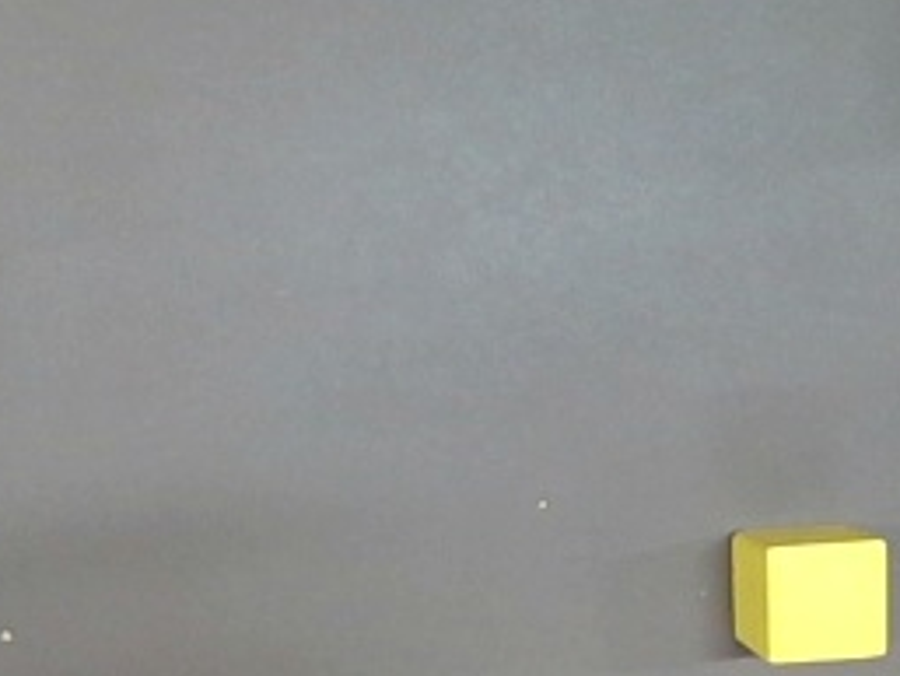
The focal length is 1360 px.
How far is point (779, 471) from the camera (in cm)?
59.7
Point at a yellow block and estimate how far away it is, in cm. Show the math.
Location: (810, 586)
Opposite edges: (733, 593), (887, 593)
Apparent size = 887 − 733 = 154 px
True size ≈ 6.2 cm
Distance from the camera = focal length × true size / apparent size = 1360 × 6.2 / 154 = 54.8 cm
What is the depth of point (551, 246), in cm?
58.4
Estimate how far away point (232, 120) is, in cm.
57.8
